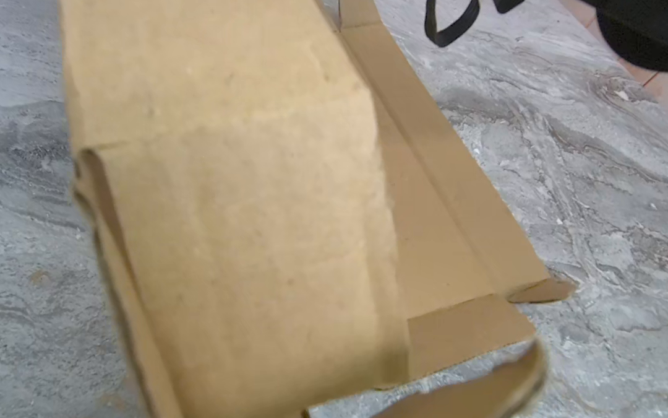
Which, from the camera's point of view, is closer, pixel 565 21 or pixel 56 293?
pixel 56 293

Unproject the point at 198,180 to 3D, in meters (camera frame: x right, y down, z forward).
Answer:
(-0.020, -0.004, 0.060)

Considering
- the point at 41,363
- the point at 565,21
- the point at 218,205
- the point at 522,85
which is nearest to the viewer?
the point at 218,205

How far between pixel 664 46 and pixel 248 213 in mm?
165

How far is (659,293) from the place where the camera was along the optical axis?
37.2cm

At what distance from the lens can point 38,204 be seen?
0.672ft

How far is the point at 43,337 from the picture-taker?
171 mm

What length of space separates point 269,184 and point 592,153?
19.13 inches

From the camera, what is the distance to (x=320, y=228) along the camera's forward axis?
0.066 metres

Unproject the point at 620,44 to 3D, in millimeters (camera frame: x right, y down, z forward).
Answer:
(98, -53, 165)

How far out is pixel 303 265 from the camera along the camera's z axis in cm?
6.5

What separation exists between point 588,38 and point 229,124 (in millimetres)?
733

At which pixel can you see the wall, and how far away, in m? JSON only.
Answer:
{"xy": [234, 149], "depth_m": 0.061}

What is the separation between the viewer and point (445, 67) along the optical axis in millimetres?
458

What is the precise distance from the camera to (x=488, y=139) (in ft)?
1.342

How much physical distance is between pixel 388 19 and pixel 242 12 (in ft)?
1.417

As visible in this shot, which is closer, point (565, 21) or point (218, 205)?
point (218, 205)

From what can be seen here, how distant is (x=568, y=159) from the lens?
0.442 metres
